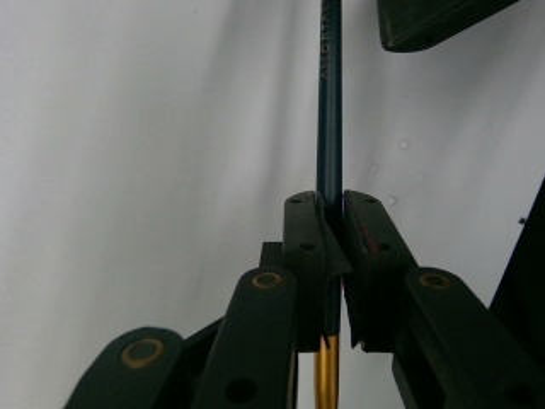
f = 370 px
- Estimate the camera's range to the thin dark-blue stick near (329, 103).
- About 0.092 m from the camera.
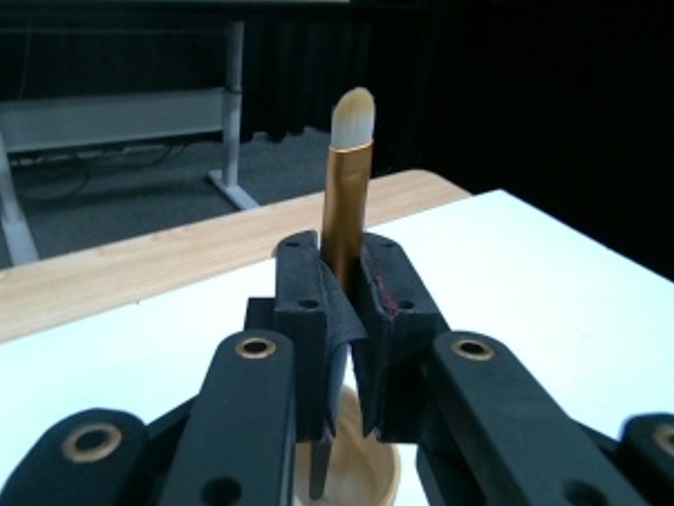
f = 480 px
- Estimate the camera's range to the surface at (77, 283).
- About 0.331 m from the camera.
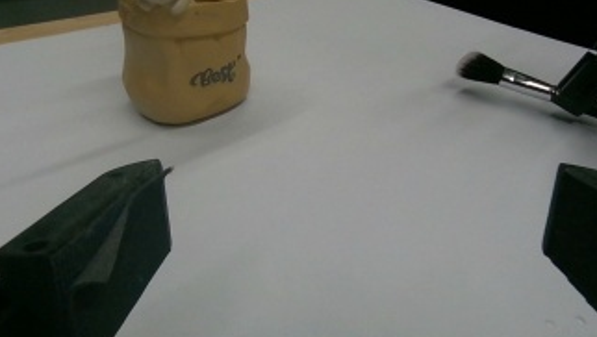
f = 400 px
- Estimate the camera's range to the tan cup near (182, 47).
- About 0.234 m from the camera.
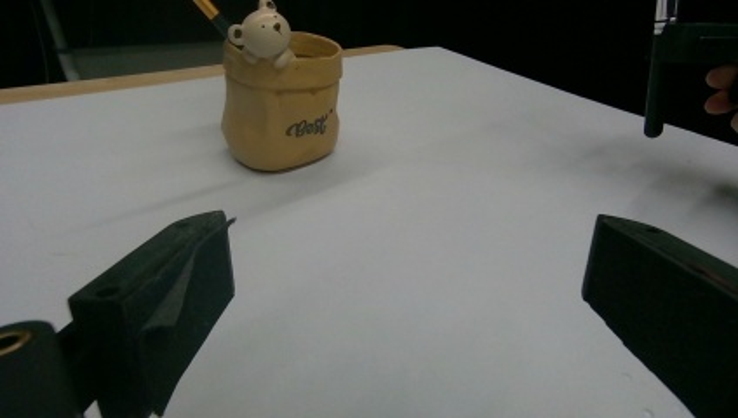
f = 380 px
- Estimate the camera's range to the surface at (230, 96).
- About 0.247 m from the camera.
